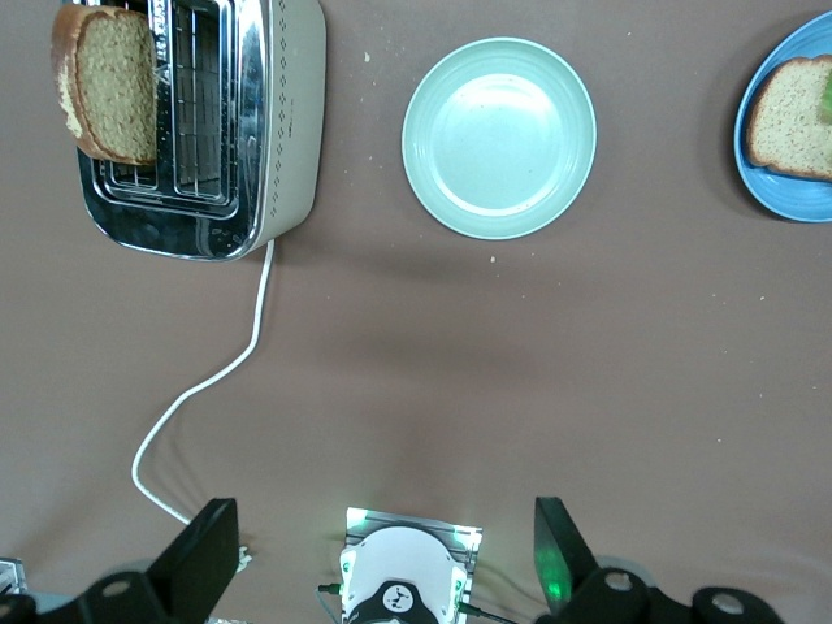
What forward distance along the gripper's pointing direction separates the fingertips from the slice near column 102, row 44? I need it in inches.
The slice near column 102, row 44: 7.8 inches.

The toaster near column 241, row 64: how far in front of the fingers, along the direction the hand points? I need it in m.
0.221 meters or so.

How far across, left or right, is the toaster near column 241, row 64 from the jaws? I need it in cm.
12.1 centimeters left.

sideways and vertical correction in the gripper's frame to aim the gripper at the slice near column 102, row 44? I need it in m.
Shift 0.208 meters left and 0.233 meters up.

